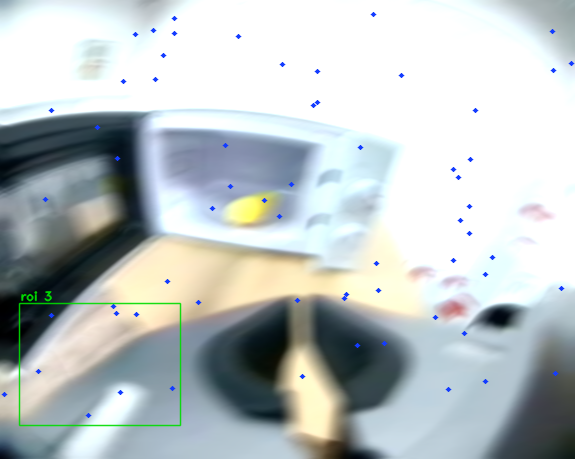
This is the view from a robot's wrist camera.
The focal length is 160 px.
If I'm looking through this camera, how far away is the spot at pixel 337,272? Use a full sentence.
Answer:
The z-distance from the camera to the spot at pixel 337,272 is 32.3 centimeters.
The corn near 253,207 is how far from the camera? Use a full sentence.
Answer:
Along the camera's viewing axis, the corn near 253,207 is 29.6 centimeters out.
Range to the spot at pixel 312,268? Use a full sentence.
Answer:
The distance between the lens and the spot at pixel 312,268 is 32.2 centimeters.
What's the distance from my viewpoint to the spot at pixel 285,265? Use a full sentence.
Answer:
The distance between the lens and the spot at pixel 285,265 is 32.0 centimeters.
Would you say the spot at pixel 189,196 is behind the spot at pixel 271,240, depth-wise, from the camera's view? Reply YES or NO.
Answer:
YES
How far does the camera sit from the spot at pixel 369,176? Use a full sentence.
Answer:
The distance from the camera to the spot at pixel 369,176 is 21.3 centimeters.
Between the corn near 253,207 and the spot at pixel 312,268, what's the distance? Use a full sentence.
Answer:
The straight-line distance between the corn near 253,207 and the spot at pixel 312,268 is 16.5 centimeters.
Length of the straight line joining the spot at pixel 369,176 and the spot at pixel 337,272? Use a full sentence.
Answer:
The spot at pixel 369,176 and the spot at pixel 337,272 sit about 19.9 centimeters from each other.
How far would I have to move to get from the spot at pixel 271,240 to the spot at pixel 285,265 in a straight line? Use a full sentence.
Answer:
The segment joining the spot at pixel 271,240 and the spot at pixel 285,265 has a length of 5.7 centimeters.
